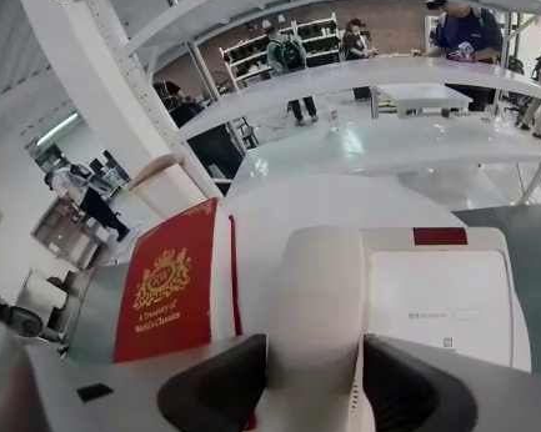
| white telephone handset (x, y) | (x=315, y=304) |
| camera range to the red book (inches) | 8 |
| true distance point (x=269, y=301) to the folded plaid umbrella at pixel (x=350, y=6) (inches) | Can't see any folded plaid umbrella |
